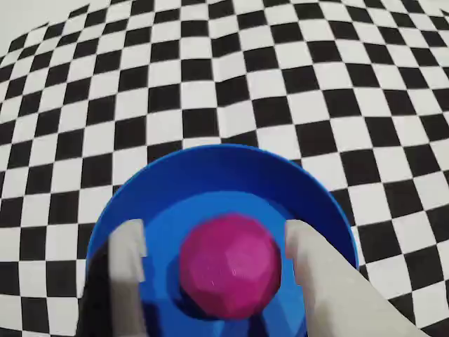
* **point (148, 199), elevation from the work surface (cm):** 2.2
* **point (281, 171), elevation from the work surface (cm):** 3.4
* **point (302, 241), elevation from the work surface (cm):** 6.9
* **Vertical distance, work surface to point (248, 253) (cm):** 5.1
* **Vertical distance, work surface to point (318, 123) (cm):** 0.0
